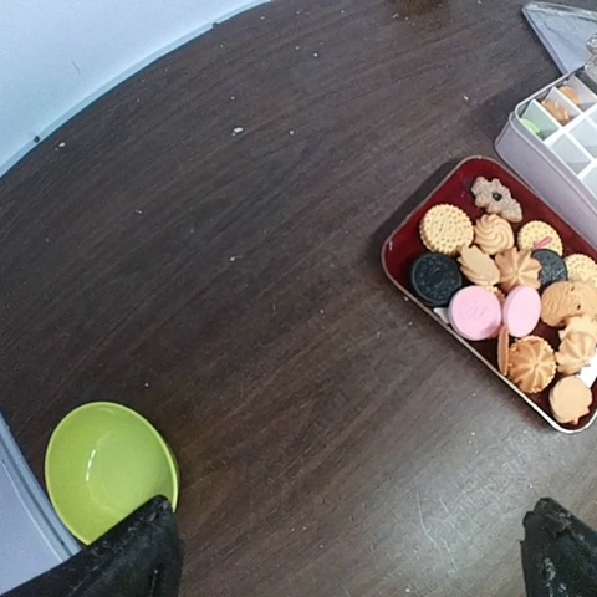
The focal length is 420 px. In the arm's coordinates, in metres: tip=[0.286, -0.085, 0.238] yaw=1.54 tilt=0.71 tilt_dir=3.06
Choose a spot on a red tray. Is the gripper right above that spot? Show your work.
Red tray: at (404, 248)
Spot straight below the gripper: (340, 461)
Error right in the picture ≈ 0.055 m
Error up in the picture ≈ 0.178 m
Picture right, in the arm's axes = (cos(yaw), sin(yaw)) = (cos(1.54), sin(1.54)) = (0.031, 1.000)
Picture up, in the arm's axes = (-sin(yaw), cos(yaw)) = (-1.000, 0.031)
Move = error right · picture right + error up · picture up = 0.055 · (0.031, 1.000) + 0.178 · (-1.000, 0.031) = (-0.176, 0.061) m
New position = tip + move = (0.286, -0.085) + (-0.176, 0.061) = (0.110, -0.024) m
Length of the move = √((-0.176)² + 0.061²) = 0.186 m
Lined up (within 0.02 m)? 0.186 ≥ 0.02, so no
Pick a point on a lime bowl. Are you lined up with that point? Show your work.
Lime bowl: at (108, 460)
Spot straight below the gripper: (340, 461)
Error right in the picture ≈ -0.188 m
Error up in the picture ≈ -0.011 m
Picture right, in the arm's axes = (cos(yaw), sin(yaw)) = (cos(1.54), sin(1.54)) = (0.031, 1.000)
Picture up, in the arm's axes = (-sin(yaw), cos(yaw)) = (-1.000, 0.031)
Move = error right · picture right + error up · picture up = -0.188 · (0.031, 1.000) + (-0.011) · (-1.000, 0.031) = (0.005, -0.188) m
New position = tip + move = (0.286, -0.085) + (0.005, -0.188) = (0.291, -0.273) m
Length of the move = √(0.005² + (-0.188)²) = 0.188 m
Lined up (within 0.02 m)? 0.188 ≥ 0.02, so no
